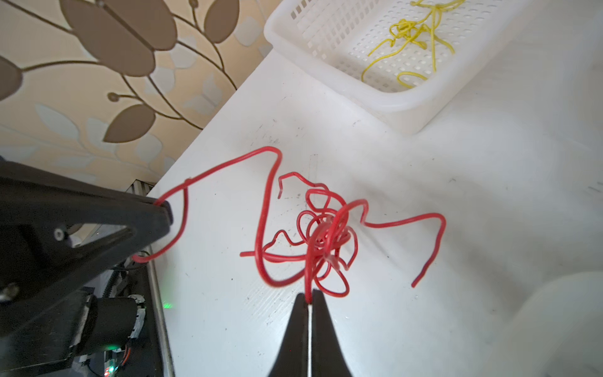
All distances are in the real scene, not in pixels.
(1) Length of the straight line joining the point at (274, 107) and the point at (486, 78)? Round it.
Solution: Roughly 30 centimetres
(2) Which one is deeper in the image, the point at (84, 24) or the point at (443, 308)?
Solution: The point at (84, 24)
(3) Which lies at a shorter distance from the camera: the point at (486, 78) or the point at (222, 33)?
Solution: The point at (486, 78)
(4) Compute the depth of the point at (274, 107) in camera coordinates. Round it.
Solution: Roughly 39 centimetres
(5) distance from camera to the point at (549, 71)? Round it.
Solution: Roughly 21 centimetres
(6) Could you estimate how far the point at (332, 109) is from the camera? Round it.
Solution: Roughly 32 centimetres
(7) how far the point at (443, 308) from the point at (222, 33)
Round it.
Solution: Roughly 58 centimetres
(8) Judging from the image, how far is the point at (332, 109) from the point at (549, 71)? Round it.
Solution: Roughly 23 centimetres
